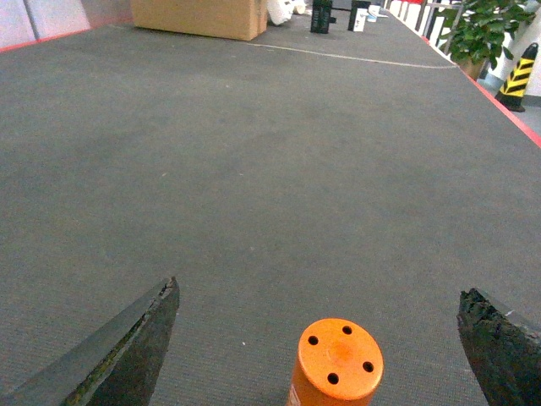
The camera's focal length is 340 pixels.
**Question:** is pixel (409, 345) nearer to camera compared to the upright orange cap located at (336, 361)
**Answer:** no

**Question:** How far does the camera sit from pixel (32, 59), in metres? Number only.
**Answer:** 0.853

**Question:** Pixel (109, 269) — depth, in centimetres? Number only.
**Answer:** 30.9

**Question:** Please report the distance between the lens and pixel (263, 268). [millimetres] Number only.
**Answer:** 324

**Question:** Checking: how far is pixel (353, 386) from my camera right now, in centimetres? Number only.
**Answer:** 16.1

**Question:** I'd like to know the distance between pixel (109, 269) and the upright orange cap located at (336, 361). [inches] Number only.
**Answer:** 9.1

